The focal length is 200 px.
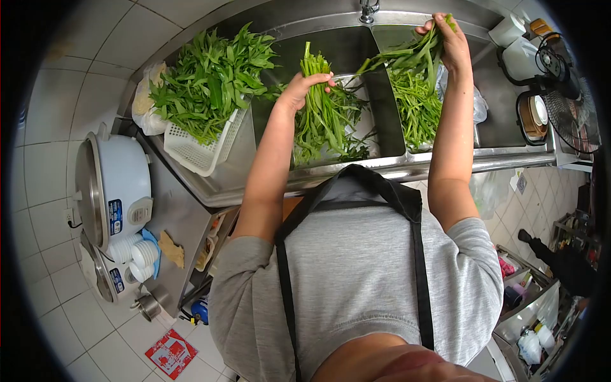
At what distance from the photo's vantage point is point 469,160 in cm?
26.3

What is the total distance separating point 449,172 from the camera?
275 millimetres

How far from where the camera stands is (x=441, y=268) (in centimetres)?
17.2

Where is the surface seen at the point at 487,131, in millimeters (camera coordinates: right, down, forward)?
(841, -303, 586)

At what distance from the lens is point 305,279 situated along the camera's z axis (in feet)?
0.634

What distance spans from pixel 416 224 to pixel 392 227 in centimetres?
3.2

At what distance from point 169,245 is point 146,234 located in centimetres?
24.2

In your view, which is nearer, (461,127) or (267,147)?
(461,127)

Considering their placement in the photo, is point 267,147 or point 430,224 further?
point 267,147

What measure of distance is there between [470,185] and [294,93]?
1140 mm

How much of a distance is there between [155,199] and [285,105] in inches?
26.53

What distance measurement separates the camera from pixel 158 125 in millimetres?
492

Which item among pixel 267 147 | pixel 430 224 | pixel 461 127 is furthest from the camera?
pixel 267 147

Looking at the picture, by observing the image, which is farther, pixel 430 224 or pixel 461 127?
pixel 461 127

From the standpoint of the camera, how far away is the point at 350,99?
0.806m

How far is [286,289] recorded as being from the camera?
0.184 m

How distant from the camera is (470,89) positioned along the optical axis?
0.685ft

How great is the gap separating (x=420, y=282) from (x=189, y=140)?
0.734 metres

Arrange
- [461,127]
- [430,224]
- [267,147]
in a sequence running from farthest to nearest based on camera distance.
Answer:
[267,147], [461,127], [430,224]

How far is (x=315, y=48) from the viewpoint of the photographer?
74.8cm

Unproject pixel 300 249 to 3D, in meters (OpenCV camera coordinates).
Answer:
(-0.010, 0.061, 0.219)

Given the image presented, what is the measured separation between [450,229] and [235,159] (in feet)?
1.878

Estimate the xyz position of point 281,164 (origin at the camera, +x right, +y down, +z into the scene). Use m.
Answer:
(-0.053, -0.060, 0.368)
